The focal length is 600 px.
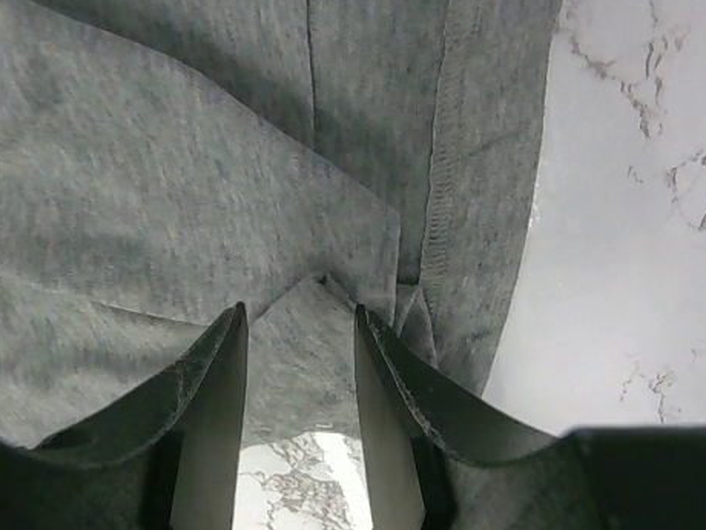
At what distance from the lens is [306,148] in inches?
5.79

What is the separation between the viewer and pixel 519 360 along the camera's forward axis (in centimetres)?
18.4

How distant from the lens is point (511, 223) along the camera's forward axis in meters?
0.16

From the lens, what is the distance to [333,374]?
174mm

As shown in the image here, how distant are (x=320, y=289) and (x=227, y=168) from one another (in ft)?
0.13

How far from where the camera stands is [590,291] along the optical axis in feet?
0.56

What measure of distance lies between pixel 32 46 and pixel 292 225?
76 millimetres

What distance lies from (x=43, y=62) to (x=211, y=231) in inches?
2.34

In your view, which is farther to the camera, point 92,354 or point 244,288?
point 92,354

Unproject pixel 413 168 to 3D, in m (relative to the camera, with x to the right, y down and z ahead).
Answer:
(0.016, -0.025, 0.157)

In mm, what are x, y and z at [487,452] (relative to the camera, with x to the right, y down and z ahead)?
(15, 20, 68)

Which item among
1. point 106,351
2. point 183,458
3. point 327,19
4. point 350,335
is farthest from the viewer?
point 106,351

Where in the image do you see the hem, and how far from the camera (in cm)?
(448,178), 15.9 cm

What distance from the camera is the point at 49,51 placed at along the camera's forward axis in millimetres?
136

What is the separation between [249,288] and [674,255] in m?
0.12

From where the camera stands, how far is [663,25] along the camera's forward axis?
139 mm

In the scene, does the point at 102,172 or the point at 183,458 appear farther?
the point at 102,172

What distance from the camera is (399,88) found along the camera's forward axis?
148mm
